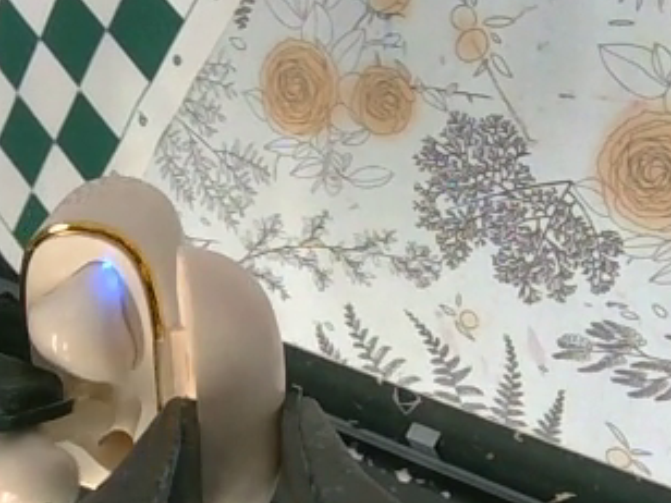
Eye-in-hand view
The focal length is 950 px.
Input: Would the small pale earbud at <79, 319> make it through a 3.9 cm-wide passage?
(A) Yes (B) No
Output: (A)
